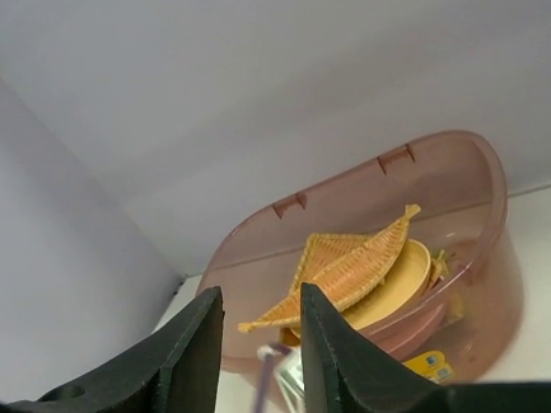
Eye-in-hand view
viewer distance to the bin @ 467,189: 0.67 meters
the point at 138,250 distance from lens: 1.11 meters
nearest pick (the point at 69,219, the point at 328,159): The point at 328,159
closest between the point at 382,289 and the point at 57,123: The point at 382,289
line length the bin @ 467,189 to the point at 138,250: 0.72 meters
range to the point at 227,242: 0.75 meters
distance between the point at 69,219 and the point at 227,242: 0.42 meters
